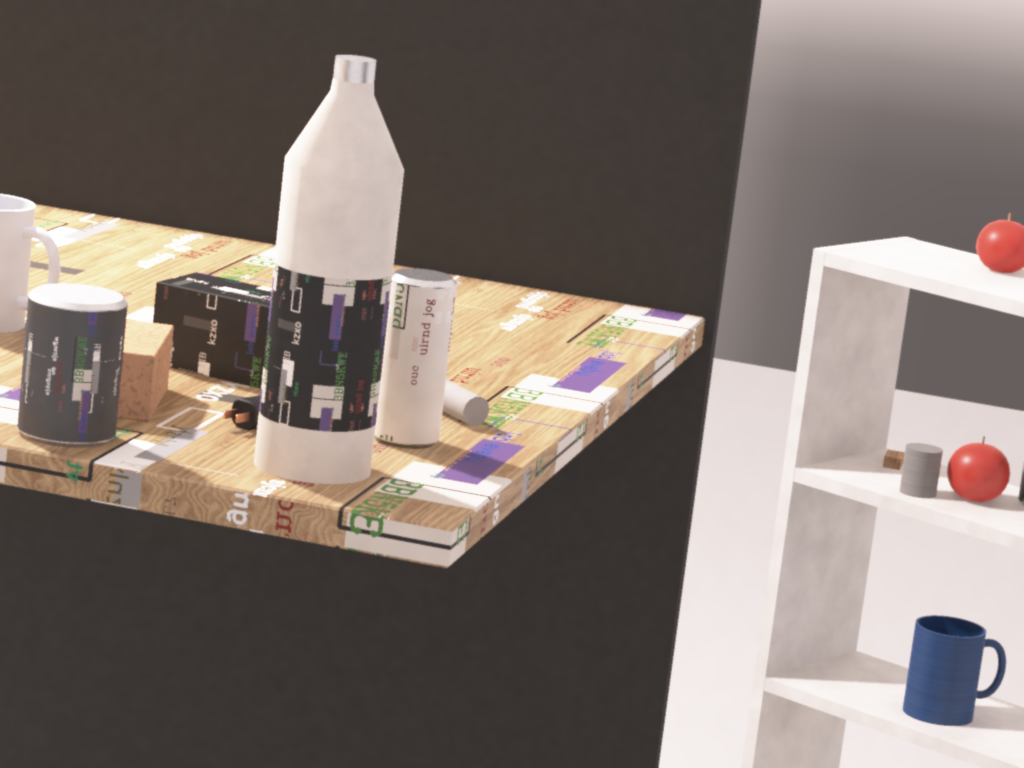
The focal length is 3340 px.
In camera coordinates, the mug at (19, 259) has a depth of 2.8 m.
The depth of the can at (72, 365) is 2.5 m.
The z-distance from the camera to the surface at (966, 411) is 6.9 m.
